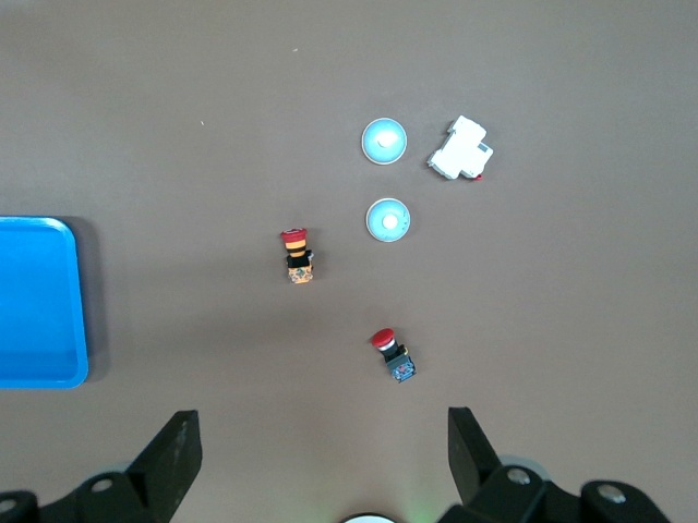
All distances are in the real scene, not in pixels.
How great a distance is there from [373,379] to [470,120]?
420 mm

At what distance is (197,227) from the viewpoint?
0.630 meters

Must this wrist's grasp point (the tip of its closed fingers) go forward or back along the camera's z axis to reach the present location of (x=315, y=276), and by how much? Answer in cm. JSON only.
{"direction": "forward", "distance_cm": 48.0}

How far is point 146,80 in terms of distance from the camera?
23.31 inches

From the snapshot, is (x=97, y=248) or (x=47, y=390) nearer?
(x=97, y=248)

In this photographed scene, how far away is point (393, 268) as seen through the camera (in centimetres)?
64.3

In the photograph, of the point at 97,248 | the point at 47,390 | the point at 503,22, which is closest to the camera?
the point at 503,22

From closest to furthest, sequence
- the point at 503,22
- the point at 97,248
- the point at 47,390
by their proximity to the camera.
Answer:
the point at 503,22 → the point at 97,248 → the point at 47,390

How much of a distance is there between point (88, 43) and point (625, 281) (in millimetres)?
860

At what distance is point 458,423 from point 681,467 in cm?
82.2

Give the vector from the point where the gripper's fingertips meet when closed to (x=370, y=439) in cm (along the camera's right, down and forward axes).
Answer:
(4.2, 23.1, 53.0)

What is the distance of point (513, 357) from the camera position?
0.668m

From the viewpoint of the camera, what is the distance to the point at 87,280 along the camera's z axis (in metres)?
0.643

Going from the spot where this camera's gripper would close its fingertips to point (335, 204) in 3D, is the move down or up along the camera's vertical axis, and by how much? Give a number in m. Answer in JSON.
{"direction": "up", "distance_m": 0.147}

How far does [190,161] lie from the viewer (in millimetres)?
613

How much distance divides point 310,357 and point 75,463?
0.440 m

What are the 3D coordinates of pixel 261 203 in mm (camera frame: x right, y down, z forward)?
(-133, -89, 624)

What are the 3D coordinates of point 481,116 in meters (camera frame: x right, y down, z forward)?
(0.187, -0.211, 0.603)

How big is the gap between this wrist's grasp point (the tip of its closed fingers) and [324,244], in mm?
481

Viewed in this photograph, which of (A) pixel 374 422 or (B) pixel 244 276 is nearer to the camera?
(B) pixel 244 276

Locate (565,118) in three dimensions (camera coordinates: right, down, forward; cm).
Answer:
(30.8, -20.9, 60.2)

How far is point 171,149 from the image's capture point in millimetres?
609

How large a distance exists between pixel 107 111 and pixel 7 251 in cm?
26.3

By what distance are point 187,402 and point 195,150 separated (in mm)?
398

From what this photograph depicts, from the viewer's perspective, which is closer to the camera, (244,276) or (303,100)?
(303,100)

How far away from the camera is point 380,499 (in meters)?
0.715

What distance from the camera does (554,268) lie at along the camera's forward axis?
2.106 feet
